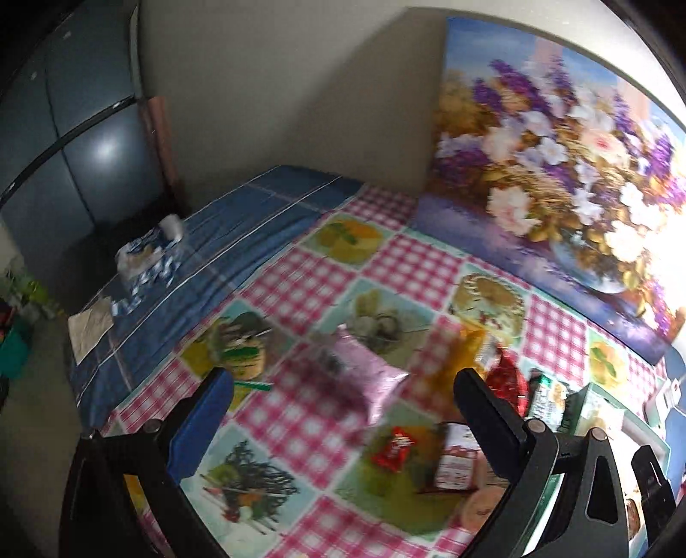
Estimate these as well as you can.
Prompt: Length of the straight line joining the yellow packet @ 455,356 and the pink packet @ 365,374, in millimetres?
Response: ~96 mm

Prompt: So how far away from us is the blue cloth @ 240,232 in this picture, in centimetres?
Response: ~45.9 cm

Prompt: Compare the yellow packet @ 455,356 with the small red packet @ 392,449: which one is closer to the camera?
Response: the small red packet

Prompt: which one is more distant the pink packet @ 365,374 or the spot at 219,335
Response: the spot at 219,335

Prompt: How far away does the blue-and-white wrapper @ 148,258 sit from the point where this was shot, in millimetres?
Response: ~371 mm

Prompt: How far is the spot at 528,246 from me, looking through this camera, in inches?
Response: ~12.9 in

